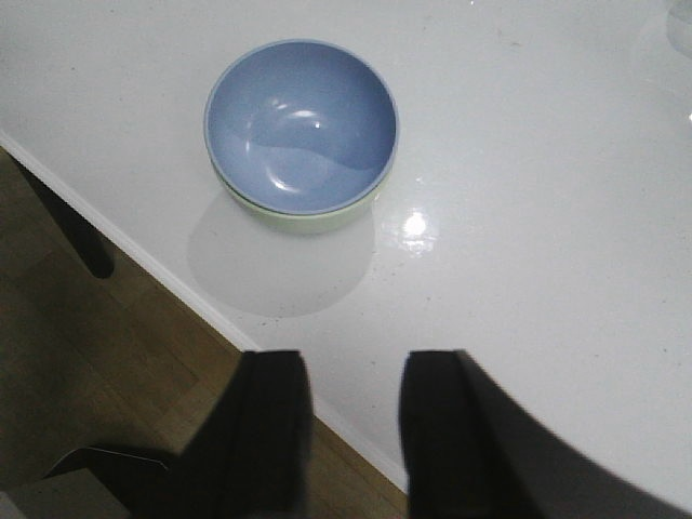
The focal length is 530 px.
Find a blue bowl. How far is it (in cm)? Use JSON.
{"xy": [301, 116], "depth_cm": 42.6}
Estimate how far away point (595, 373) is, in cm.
36.5
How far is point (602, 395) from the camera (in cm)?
35.8
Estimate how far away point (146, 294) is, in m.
1.205
